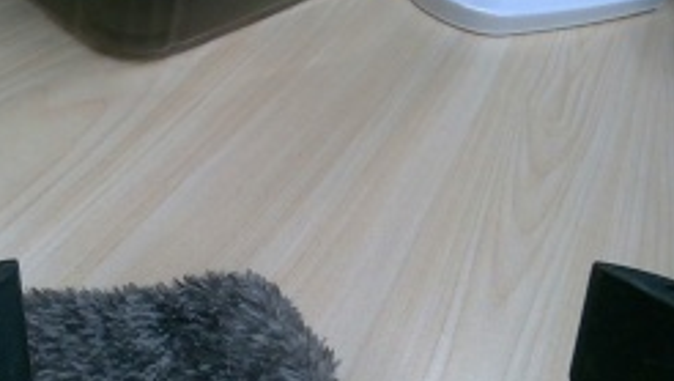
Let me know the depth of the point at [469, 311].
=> 213mm.
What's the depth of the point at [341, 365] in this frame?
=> 180mm.
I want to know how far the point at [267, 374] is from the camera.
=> 124mm.
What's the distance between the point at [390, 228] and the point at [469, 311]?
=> 41mm.
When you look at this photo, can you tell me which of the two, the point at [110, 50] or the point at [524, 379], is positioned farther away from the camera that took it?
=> The point at [110, 50].
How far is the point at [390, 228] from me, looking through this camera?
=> 229mm.
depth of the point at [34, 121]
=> 207mm.
